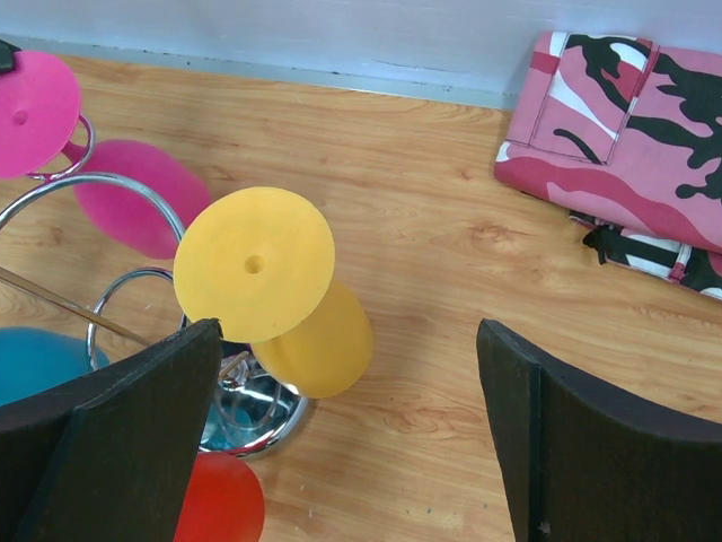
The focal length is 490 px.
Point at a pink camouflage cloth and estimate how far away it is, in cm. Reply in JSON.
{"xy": [681, 141], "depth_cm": 40.4}
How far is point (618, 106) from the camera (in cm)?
42.5
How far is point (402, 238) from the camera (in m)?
0.482
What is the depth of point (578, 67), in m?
0.440
